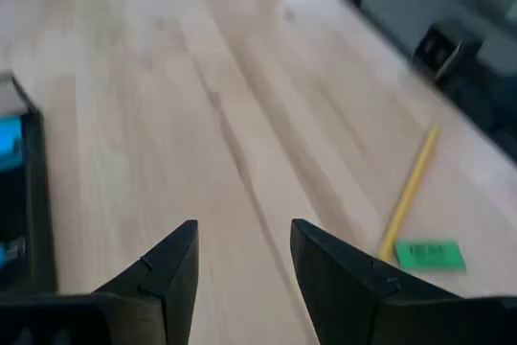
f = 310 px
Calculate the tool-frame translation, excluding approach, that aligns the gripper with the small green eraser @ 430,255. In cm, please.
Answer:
right by 14.9, down by 7.8
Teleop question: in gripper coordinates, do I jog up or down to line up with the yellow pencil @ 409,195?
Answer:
down
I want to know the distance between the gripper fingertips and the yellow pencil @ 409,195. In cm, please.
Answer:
21.5
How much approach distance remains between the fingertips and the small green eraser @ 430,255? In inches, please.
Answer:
3.9
